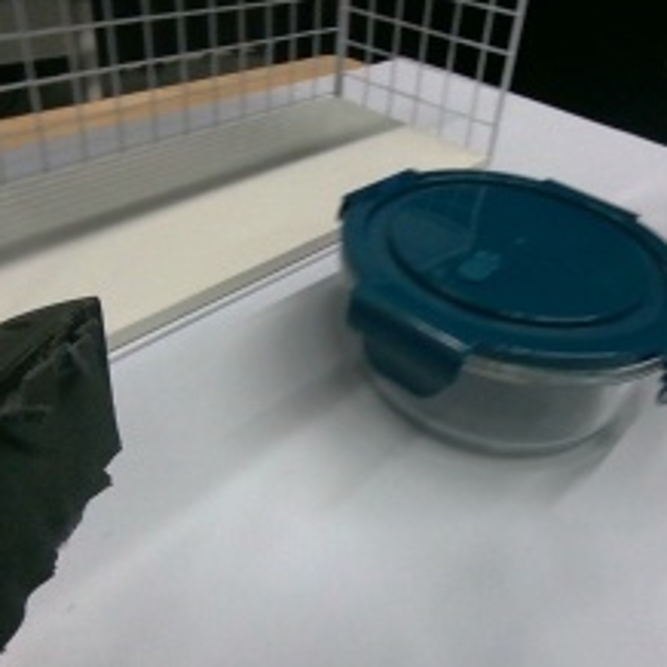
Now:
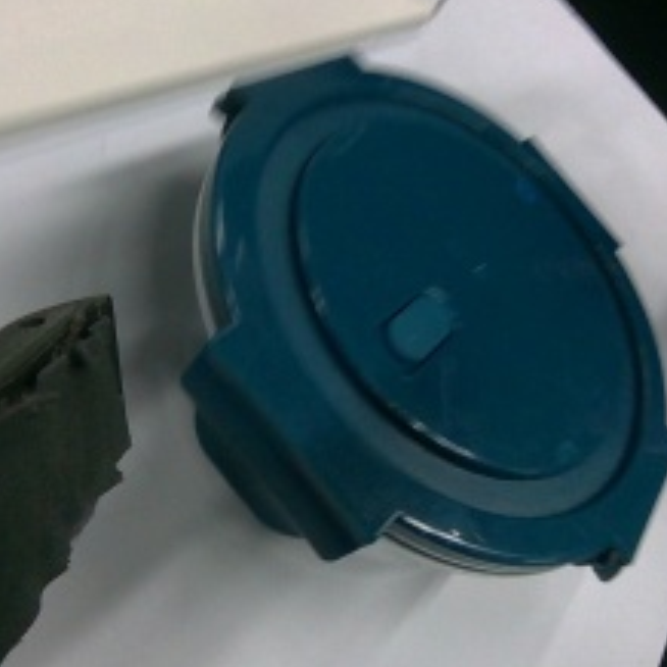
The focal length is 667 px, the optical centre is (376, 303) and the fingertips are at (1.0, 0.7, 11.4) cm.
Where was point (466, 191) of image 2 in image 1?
[502, 209]
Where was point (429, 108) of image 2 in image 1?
[468, 180]
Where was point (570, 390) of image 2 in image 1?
[605, 284]
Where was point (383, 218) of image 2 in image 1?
[446, 230]
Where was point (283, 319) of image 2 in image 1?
[391, 276]
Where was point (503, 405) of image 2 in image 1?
[550, 295]
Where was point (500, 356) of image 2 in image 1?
[542, 275]
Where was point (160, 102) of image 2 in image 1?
[317, 254]
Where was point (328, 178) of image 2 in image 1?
[407, 220]
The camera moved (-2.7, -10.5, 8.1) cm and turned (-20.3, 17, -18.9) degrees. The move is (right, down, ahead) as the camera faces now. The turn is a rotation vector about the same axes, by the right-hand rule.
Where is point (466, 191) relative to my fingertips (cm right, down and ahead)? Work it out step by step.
Match in image 1: (502, 209)
Lens distortion: small
Corrected for the turn = (502, 209) rotated by (20.3, -17, 18.9) degrees = (374, -30)
Shift in y = -30 - 191 = -221 px
Pixels from centre = -30 - 303 = -333 px
Depth = (focal length * move down - pixels from centre * move ahead) / shift = (667 * (-10.5) - (-333) * 8.1) / (-221) = (-7003.5 - (-2697.3)) / (-221) = -4306.2 / (-221) = 19.5 cm
Right of the camera = (x - centre x) * depth / focal length = (466 - 376) * 19.5 / 667 = 2.6 cm
Down from the camera = (y - centre y) * depth / focal length = (191 - 303) * 19.5 / 667 = -3.3 cm
From the fingertips = (right, down, depth) - fingertips = (2.6, -3.3, 19.5) - (1.0, 0.7, 11.4) = (1.6, -4.0, 8.1) cm
Would closing now pinch that exact spot? no
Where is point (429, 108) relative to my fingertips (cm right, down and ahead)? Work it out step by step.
Match in image 1: (468, 180)
Lens distortion: small
Corrected for the turn = (468, 180) rotated by (20.3, -17, 18.9) degrees = (352, -80)
Shift in y = -80 - 108 = -188 px
Pixels from centre = -80 - 303 = -383 px
Depth = (focal length * move down - pixels from centre * move ahead) / shift = (667 * (-10.5) - (-383) * 8.1) / (-188) = (-7003.5 - (-3102.3)) / (-188) = -3901.2 / (-188) = 20.8 cm
Right of the camera = (x - centre x) * depth / focal length = (429 - 376) * 20.8 / 667 = 1.7 cm
Down from the camera = (y - centre y) * depth / focal length = (108 - 303) * 20.8 / 667 = -6.1 cm
From the fingertips = (right, down, depth) - fingertips = (1.7, -6.1, 20.8) - (1.0, 0.7, 11.4) = (0.7, -6.8, 9.4) cm
Would closing now pinch that exact spot? no
